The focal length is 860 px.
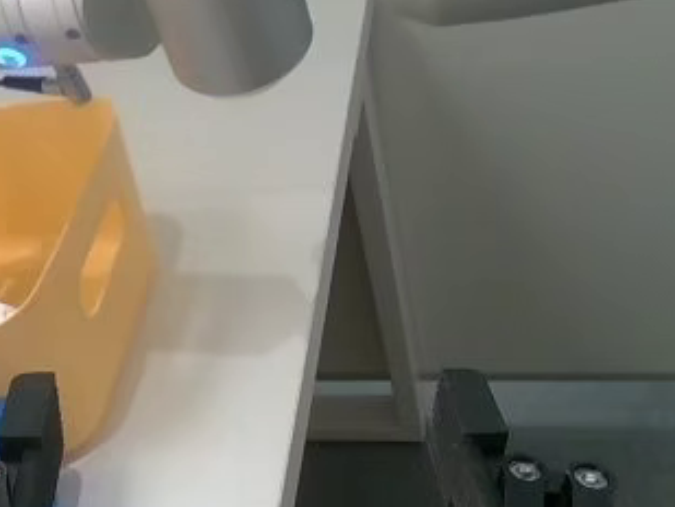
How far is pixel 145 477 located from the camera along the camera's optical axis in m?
0.457

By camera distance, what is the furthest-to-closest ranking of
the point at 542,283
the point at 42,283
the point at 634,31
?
the point at 542,283
the point at 634,31
the point at 42,283

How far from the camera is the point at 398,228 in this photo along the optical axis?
106.7 centimetres

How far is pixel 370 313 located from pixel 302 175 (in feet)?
1.881

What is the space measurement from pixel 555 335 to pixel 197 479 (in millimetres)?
817

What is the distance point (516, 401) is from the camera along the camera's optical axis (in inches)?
54.99

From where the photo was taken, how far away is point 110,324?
0.479 metres

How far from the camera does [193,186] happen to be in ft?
2.140

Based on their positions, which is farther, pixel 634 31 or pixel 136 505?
pixel 634 31

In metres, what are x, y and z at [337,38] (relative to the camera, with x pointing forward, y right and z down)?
(0.786, -0.002, -0.191)

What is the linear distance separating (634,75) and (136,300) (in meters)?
0.596

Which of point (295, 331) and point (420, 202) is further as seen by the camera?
point (420, 202)

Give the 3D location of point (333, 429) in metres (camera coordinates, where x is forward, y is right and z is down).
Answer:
(1.377, -0.009, 0.282)

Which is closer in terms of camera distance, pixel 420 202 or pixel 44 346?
pixel 44 346

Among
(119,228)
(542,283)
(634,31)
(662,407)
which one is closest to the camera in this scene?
(119,228)

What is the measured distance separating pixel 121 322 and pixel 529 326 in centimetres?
77.3

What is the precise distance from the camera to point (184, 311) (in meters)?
0.553

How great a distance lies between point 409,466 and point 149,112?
79.9 centimetres

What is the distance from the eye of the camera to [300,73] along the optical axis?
0.746 meters

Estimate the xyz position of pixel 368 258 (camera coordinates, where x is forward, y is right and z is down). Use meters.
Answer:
(1.088, 0.035, 0.008)

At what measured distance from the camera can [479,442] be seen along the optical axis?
0.164 m

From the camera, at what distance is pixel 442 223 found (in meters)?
1.060

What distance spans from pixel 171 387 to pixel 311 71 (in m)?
0.346
